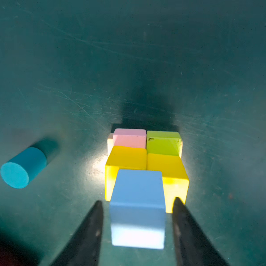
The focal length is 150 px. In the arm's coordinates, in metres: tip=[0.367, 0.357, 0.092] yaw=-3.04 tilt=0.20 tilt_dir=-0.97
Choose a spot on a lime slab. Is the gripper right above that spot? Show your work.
Lime slab: at (163, 142)
Spot straight below the gripper: (132, 207)
Gap right in the image ≈ 0.022 m
Gap up in the image ≈ 0.022 m
Image right, in the arm's axes = (cos(yaw), sin(yaw)) = (cos(-3.04), sin(-3.04)) = (-0.995, -0.101)
Image up, in the arm's axes = (-sin(yaw), cos(yaw)) = (0.101, -0.995)
Move = gap right × image right + gap up × image up = 0.022 × (-0.995, -0.101) + 0.022 × (0.101, -0.995) = (-0.020, -0.024) m
Goal = tip + move = (0.367, 0.357) + (-0.020, -0.024) = (0.347, 0.333) m
Length of the move = √((-0.020)² + (-0.024)²) = 0.031 m
Lined up (within 0.02 m)? 0.031 ≥ 0.02, so no
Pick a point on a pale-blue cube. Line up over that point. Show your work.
Pale-blue cube: at (137, 207)
Spot straight below the gripper: (132, 207)
Gap right in the image ≈ 0.003 m
Gap up in the image ≈ 0.013 m
Image right, in the arm's axes = (cos(yaw), sin(yaw)) = (cos(-3.04), sin(-3.04)) = (-0.995, -0.101)
Image up, in the arm's axes = (-sin(yaw), cos(yaw)) = (0.101, -0.995)
Move = gap right × image right + gap up × image up = 0.003 × (-0.995, -0.101) + 0.013 × (0.101, -0.995) = (-0.002, -0.013) m
Goal = tip + move = (0.367, 0.357) + (-0.002, -0.013) = (0.365, 0.344) m
Length of the move = √((-0.002)² + (-0.013)²) = 0.013 m
Lined up to begin with (within 0.02 m)? 0.013 < 0.02, so yes
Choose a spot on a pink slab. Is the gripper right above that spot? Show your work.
Pink slab: at (129, 137)
Spot straight below the gripper: (132, 207)
Gap right in the image ≈ -0.008 m
Gap up in the image ≈ 0.025 m
Image right, in the arm's axes = (cos(yaw), sin(yaw)) = (cos(-3.04), sin(-3.04)) = (-0.995, -0.101)
Image up, in the arm's axes = (-sin(yaw), cos(yaw)) = (0.101, -0.995)
Move = gap right × image right + gap up × image up = -0.008 × (-0.995, -0.101) + 0.025 × (0.101, -0.995) = (0.010, -0.024) m
Goal = tip + move = (0.367, 0.357) + (0.010, -0.024) = (0.377, 0.333) m
Length of the move = √(0.010² + (-0.024)²) = 0.026 m
Lined up (within 0.02 m)? 0.026 ≥ 0.02, so no
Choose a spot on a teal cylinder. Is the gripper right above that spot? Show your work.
Teal cylinder: at (22, 167)
Spot straight below the gripper: (132, 207)
Gap right in the image ≈ -0.115 m
Gap up in the image ≈ -0.008 m, after correcting for the viewing angle (in raw pixels, the point is above the landing spot)
Image right, in the arm's axes = (cos(yaw), sin(yaw)) = (cos(-3.04), sin(-3.04)) = (-0.995, -0.101)
Image up, in the arm's axes = (-sin(yaw), cos(yaw)) = (0.101, -0.995)
Move = gap right × image right + gap up × image up = -0.115 × (-0.995, -0.101) + (-0.008) × (0.101, -0.995) = (0.114, 0.020) m
Goal = tip + move = (0.367, 0.357) + (0.114, 0.020) = (0.481, 0.377) m
Length of the move = √(0.114² + 0.020²) = 0.116 m
Lined up (within 0.02 m)? 0.116 ≥ 0.02, so no
